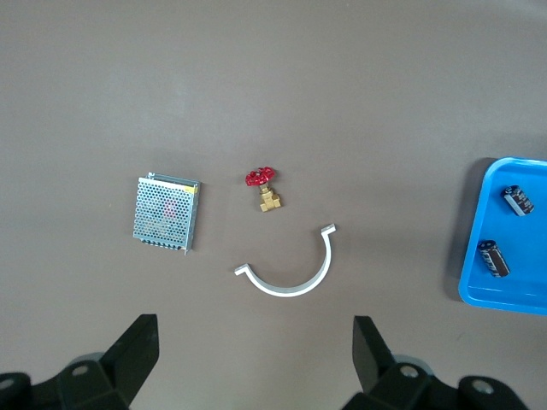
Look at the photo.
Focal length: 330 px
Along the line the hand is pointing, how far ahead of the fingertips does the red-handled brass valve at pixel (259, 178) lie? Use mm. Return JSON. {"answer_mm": 396}
